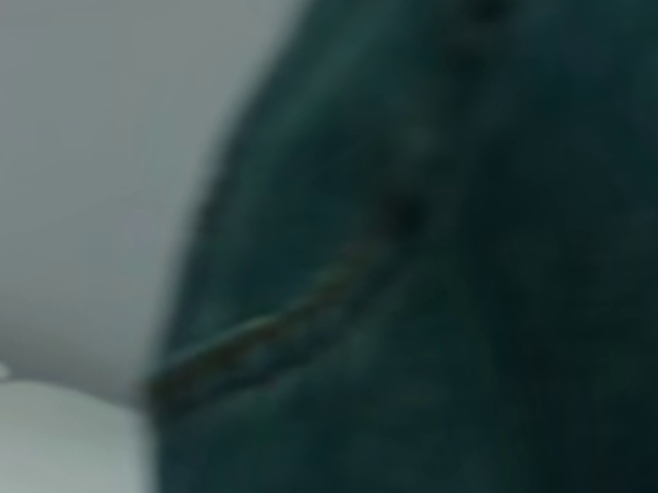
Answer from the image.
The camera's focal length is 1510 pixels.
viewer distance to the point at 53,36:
854 millimeters
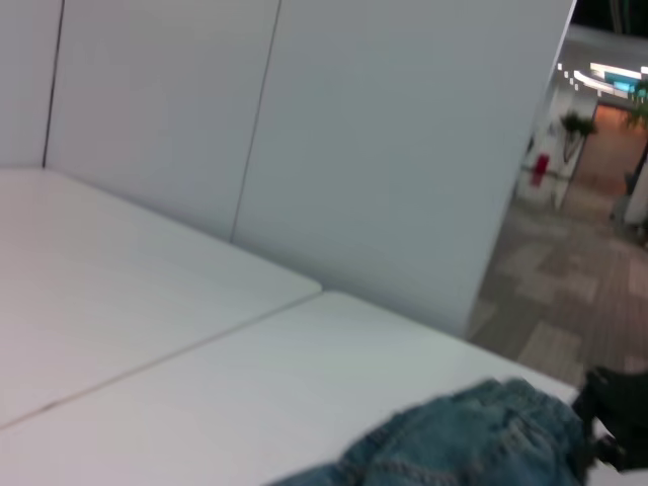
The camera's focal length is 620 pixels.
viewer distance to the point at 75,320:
611 millimeters
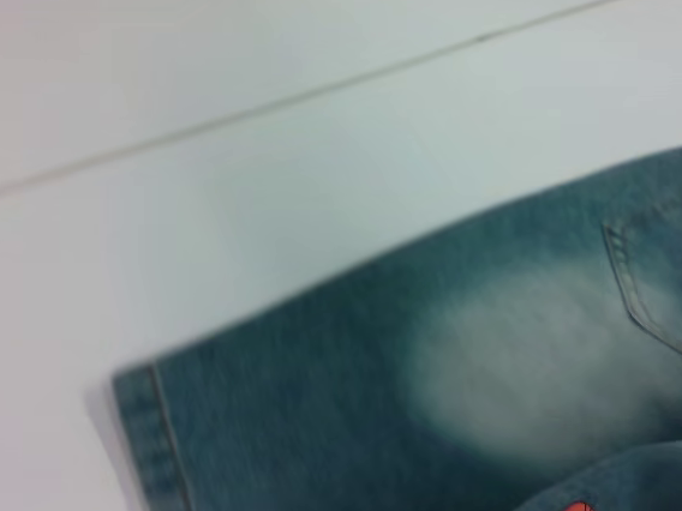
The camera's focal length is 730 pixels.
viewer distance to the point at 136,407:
305 millimeters
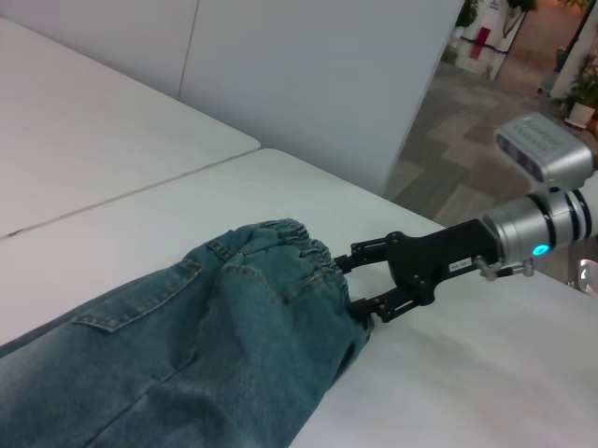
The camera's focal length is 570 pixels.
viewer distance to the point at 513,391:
526 millimeters
